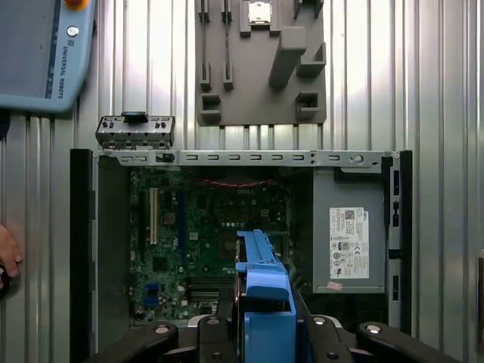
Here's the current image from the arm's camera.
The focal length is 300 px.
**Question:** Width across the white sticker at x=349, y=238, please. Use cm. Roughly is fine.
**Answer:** I'd say 4 cm.

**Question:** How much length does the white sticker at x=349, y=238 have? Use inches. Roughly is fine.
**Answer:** It measures roughly 3 in.

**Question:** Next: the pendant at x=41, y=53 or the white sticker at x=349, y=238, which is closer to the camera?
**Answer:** Pretty sure it's the white sticker.

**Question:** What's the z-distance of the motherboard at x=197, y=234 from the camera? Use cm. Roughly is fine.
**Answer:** Roughly 47 cm from the viewpoint.

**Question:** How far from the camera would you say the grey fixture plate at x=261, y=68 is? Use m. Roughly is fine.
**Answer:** Its depth is about 0.48 m.

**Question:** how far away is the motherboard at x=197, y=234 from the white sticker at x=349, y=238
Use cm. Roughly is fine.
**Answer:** About 23 cm.

